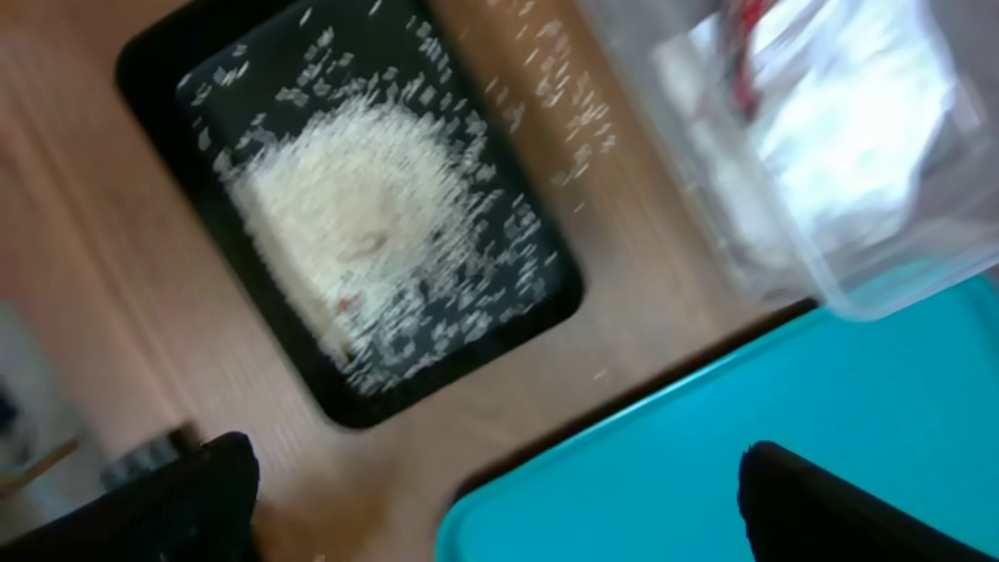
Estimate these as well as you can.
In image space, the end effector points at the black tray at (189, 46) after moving up.
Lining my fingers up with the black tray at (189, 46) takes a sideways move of 20 centimetres left.
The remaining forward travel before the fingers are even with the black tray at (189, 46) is 28 centimetres.
